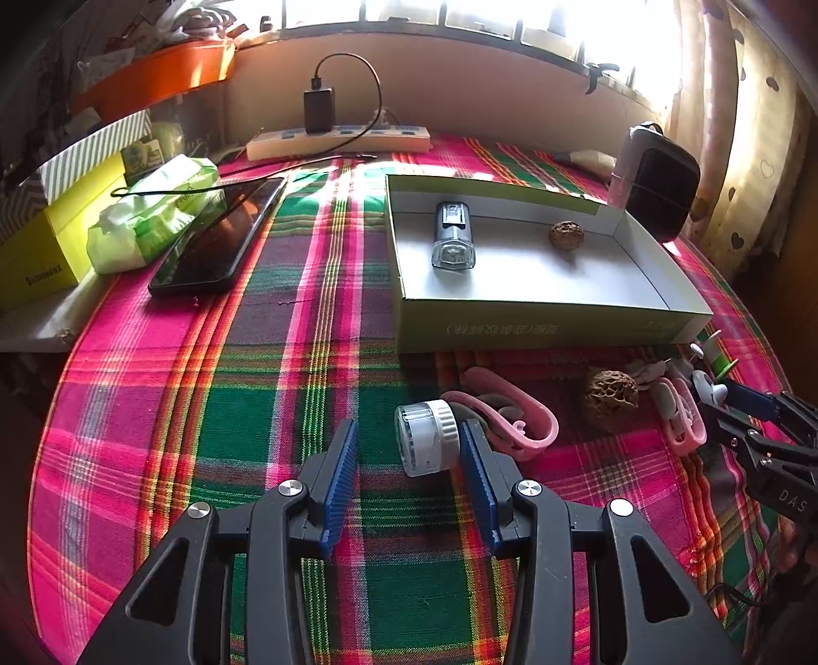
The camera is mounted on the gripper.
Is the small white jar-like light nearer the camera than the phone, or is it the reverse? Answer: small white jar-like light
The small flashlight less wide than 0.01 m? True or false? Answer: false
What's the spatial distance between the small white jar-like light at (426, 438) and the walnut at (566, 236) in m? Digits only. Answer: 0.201
